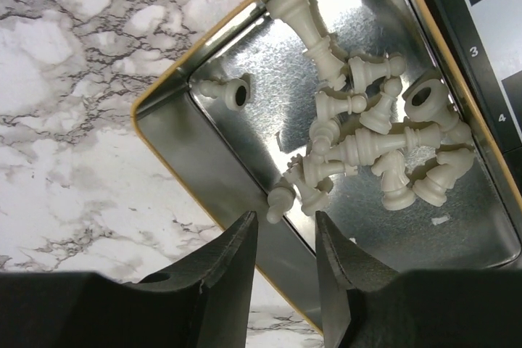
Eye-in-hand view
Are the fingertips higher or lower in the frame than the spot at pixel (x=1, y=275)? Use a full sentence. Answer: The fingertips are higher in the frame.
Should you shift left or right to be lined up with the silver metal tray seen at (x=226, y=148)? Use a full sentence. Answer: With the gripper as reference, the silver metal tray seen at (x=226, y=148) sits to the left.
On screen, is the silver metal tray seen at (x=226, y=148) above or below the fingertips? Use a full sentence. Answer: In the photo, the silver metal tray seen at (x=226, y=148) is above the fingertips.
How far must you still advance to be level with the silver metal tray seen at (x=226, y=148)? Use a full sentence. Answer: The gripper's remaining advance to be level with the silver metal tray seen at (x=226, y=148) is 4.6 cm.
